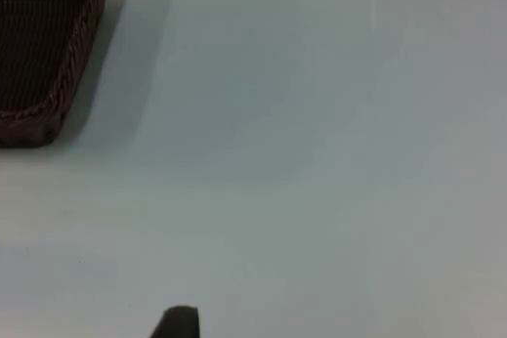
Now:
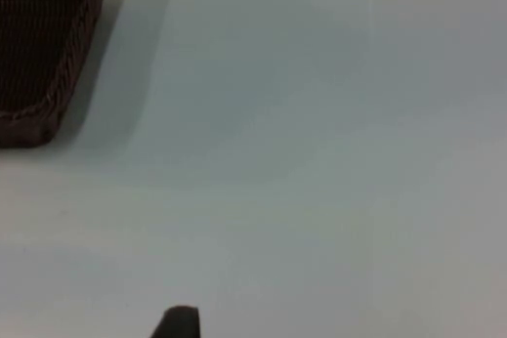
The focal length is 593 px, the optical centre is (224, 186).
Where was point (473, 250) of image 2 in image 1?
[475, 249]
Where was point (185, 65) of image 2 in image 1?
[187, 65]
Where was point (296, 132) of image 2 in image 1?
[298, 132]
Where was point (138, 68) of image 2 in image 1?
[140, 68]
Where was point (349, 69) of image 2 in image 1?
[351, 69]
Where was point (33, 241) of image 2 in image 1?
[36, 241]
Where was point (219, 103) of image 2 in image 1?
[221, 102]
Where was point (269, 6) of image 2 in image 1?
[271, 6]
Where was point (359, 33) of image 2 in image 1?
[361, 33]
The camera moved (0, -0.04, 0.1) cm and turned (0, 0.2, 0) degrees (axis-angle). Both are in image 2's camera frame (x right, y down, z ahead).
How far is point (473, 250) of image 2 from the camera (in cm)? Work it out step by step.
In image 1: (475, 249)
Lens distortion: small
Without the rotation = (475, 249) rotated by (0, -0.2, 0) degrees = (473, 249)
Shift in y = 249 - 250 = -1 px, too small to triangulate
Depth ≈ 44.3 cm
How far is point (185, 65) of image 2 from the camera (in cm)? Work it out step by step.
In image 1: (187, 65)
Lens distortion: small
Without the rotation = (187, 65) rotated by (0, -0.2, 0) degrees = (185, 65)
Shift in x = 185 - 185 = 0 px, too small to triangulate
Depth ≈ 59.4 cm
